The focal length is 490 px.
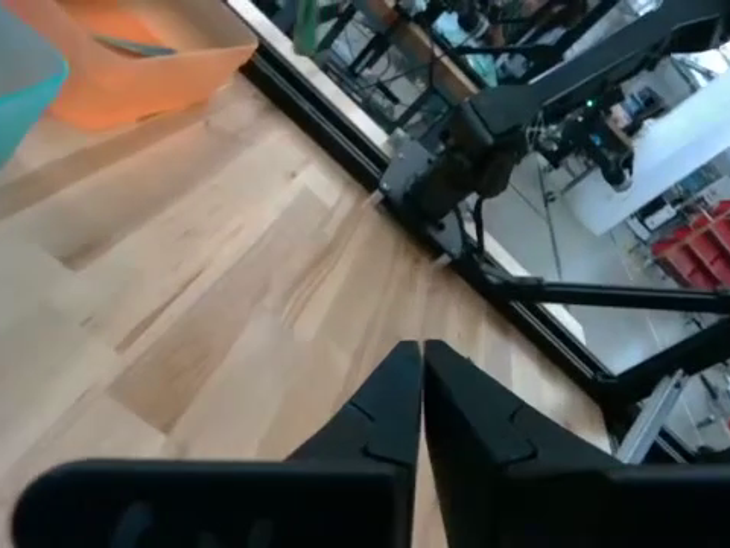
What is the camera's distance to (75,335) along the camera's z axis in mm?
247

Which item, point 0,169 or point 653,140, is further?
point 653,140

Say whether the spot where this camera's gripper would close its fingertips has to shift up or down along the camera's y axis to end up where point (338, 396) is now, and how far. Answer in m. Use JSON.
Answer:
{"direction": "down", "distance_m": 0.065}

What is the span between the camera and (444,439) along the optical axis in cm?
8.3

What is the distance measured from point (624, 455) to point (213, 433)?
51.9cm

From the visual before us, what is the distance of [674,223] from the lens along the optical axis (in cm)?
473.3

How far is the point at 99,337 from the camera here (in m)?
0.254

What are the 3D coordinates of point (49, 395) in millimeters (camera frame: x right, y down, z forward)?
(-141, 54, 223)

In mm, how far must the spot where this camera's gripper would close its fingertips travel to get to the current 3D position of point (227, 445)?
193

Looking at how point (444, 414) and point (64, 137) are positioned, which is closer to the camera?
point (444, 414)

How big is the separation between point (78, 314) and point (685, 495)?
0.278 metres

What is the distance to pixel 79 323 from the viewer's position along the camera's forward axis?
0.252 meters

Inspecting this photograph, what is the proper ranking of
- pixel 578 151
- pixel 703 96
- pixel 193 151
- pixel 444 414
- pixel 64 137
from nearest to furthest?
pixel 444 414 → pixel 64 137 → pixel 193 151 → pixel 578 151 → pixel 703 96

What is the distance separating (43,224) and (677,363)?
0.662 meters

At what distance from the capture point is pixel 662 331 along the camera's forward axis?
144.60 inches

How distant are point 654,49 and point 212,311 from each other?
19.06 inches

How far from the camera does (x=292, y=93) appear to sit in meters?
0.544

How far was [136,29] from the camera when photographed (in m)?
0.441

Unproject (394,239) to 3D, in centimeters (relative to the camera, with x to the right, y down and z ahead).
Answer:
(3.3, -3.7, 53.7)

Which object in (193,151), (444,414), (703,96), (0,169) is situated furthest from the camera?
(703,96)

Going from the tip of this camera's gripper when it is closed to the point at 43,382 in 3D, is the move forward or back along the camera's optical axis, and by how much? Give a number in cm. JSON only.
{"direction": "forward", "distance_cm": 11.5}

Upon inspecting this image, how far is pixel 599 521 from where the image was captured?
3.8 cm

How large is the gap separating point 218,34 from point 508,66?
1453 mm

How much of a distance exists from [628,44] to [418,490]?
1.524 ft

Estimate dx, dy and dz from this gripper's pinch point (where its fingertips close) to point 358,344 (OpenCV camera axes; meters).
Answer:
(-0.019, 0.036, 0.280)

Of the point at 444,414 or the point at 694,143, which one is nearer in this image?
the point at 444,414

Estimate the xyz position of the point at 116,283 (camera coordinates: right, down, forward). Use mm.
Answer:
(-139, 6, 280)
